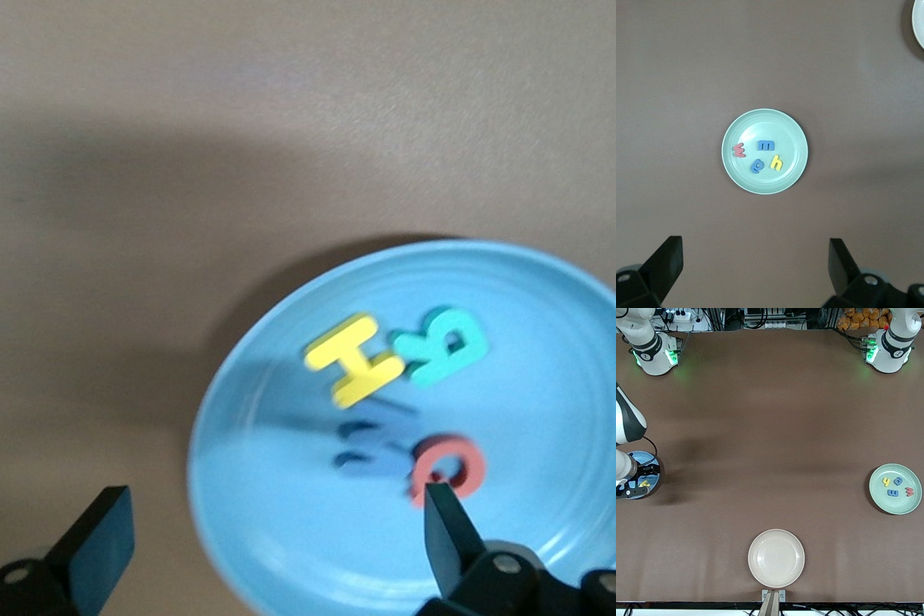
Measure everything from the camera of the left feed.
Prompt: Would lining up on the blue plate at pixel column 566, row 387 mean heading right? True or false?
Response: True.

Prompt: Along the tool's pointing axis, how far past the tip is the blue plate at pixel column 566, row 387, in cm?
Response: 4.9 cm.

